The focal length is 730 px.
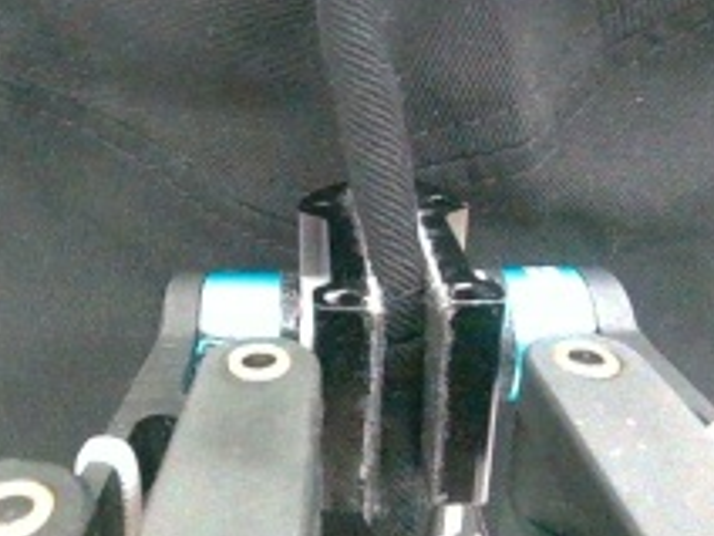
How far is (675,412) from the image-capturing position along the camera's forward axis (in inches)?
2.66

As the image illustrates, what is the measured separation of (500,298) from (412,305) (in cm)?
1.1

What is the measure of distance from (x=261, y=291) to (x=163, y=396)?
0.063 ft

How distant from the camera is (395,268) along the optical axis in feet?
0.294

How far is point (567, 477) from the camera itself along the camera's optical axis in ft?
0.217

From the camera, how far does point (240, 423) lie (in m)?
0.065

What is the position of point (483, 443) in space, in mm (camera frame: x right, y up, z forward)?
(15, -20, 89)

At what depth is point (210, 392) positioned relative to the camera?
0.223 feet

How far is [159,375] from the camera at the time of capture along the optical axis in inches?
3.01

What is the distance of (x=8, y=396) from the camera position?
0.146 metres

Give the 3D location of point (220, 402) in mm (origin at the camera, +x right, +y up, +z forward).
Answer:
(-13, -12, 67)

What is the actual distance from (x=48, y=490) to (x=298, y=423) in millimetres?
21

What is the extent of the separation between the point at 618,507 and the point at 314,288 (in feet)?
0.135

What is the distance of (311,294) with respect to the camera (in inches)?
3.39

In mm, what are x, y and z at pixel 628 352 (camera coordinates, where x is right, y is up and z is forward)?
(27, -8, 76)

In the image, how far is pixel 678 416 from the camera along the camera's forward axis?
6.7 centimetres
